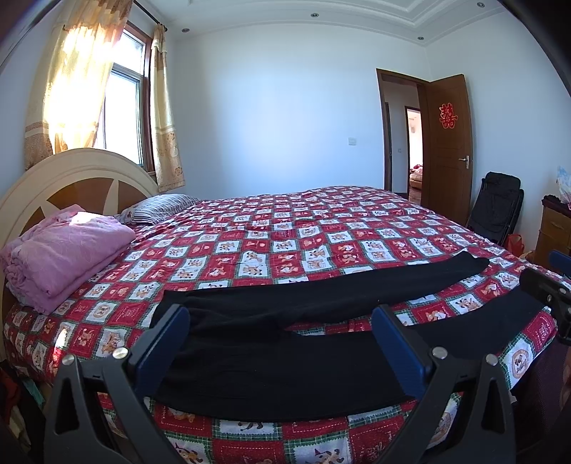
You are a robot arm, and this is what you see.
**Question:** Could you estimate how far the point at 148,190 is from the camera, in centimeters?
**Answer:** Approx. 153.2 cm.

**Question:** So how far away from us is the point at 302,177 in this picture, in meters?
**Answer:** Approx. 2.459 m.

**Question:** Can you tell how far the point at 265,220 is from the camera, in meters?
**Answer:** Approx. 0.978 m.

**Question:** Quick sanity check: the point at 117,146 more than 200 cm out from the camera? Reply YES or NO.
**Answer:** NO.

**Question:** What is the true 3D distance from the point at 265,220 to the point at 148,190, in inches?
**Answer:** Approx. 47.3 in.

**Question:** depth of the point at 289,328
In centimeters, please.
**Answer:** Approx. 35.9 cm.

